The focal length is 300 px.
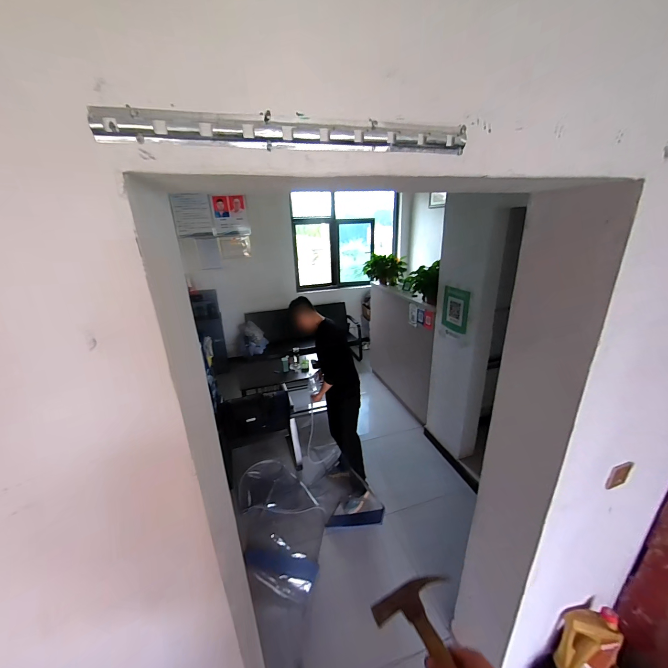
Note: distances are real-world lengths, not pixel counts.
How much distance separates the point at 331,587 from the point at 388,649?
1.240 ft

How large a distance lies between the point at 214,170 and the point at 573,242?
0.870m

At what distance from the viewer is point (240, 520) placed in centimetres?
219.0

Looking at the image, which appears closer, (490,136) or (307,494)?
(490,136)

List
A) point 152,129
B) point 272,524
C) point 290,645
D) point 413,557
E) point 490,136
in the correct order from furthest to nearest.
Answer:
point 272,524 → point 413,557 → point 290,645 → point 490,136 → point 152,129

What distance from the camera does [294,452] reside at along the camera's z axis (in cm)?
250.2

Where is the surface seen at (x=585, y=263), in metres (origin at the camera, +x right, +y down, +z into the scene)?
(0.641, -0.179, 0.762)

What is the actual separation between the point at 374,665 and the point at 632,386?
5.614 ft

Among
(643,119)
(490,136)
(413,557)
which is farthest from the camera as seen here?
(413,557)

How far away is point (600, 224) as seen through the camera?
707 mm

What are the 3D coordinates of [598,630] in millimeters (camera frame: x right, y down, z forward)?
(1063, 1190, 1198)

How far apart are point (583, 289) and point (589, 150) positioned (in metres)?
0.345

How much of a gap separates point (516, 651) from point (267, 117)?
2201 millimetres

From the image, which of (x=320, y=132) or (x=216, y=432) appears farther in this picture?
(x=216, y=432)

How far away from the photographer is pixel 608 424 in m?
1.227

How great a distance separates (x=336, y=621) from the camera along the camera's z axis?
5.185 ft

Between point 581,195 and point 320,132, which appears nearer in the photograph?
point 320,132

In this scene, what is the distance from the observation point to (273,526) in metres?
2.178

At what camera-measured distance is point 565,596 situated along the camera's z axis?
52.79 inches

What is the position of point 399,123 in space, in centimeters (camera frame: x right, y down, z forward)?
(9.6, -30.8, 43.8)

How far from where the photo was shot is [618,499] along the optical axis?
1.234m

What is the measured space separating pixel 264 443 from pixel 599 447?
223.8 cm

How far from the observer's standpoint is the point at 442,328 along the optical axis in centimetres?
246.2
